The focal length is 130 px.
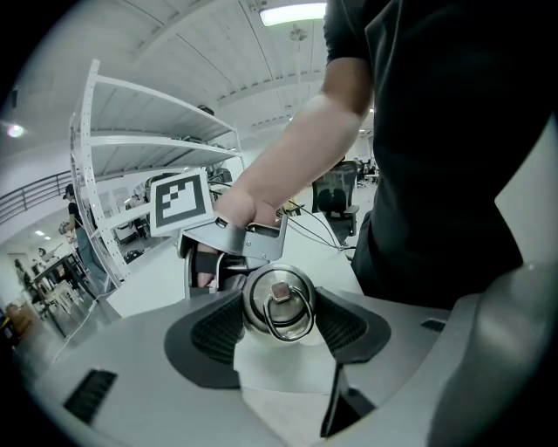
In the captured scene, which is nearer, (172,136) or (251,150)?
(172,136)

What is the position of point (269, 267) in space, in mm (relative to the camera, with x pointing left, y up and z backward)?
(6, -30, -92)

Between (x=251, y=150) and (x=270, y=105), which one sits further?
(x=251, y=150)

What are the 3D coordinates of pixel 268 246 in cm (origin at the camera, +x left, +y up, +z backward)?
(1.1, -2.5, -15.3)

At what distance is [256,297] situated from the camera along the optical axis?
7.9 cm

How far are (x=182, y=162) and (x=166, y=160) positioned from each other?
0.268 metres

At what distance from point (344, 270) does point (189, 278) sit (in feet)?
0.891

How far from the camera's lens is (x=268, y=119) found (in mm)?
3583

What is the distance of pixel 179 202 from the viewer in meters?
0.113

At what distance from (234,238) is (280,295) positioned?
7.3cm

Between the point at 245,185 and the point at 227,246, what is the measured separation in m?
0.082

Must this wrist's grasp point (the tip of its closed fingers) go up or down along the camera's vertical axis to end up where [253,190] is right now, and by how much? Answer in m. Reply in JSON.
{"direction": "up", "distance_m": 0.098}

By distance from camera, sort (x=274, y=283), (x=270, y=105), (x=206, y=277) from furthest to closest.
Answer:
(x=270, y=105), (x=206, y=277), (x=274, y=283)

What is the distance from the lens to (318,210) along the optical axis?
136.3 cm

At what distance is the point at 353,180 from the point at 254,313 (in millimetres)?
1337

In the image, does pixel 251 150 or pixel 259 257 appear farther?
pixel 251 150

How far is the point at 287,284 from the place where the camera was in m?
0.079

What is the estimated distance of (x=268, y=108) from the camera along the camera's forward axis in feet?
9.535

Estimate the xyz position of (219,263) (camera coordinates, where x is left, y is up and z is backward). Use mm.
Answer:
(61, -39, -128)

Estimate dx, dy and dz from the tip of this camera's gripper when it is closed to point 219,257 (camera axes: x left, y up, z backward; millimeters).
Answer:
(70, 20, -20)

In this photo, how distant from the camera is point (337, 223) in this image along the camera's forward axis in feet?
3.573

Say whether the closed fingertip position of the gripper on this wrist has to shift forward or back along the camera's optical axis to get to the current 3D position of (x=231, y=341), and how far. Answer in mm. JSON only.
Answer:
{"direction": "back", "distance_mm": 45}

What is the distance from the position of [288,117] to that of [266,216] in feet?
16.387

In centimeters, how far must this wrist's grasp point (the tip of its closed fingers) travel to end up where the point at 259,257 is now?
5.1

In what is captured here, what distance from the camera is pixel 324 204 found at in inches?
51.59

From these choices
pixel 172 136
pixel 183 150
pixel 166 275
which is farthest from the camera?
pixel 172 136

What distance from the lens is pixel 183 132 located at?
125.9 cm
